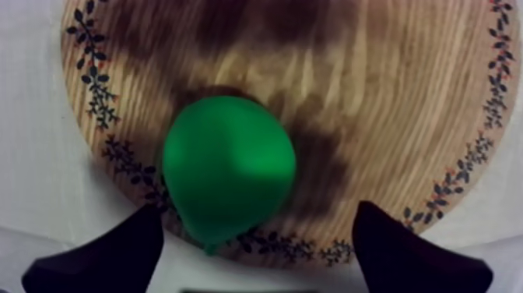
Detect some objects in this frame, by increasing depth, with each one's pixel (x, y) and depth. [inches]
- green balloon: [229, 164], 4.9 in
- round wooden board: [399, 106], 6.7 in

